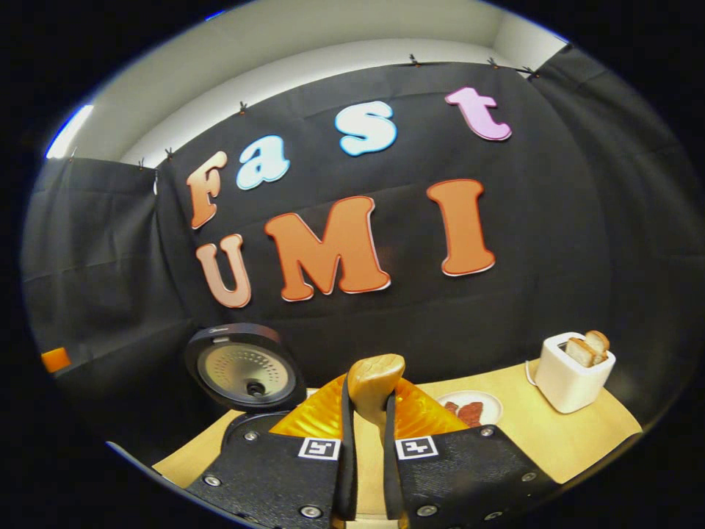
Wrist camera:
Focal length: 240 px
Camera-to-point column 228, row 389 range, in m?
about 0.373 metres

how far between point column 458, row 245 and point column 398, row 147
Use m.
about 0.382 metres

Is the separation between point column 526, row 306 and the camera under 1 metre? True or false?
true

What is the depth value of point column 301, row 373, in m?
about 0.393 metres

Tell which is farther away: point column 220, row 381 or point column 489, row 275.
point column 489, row 275

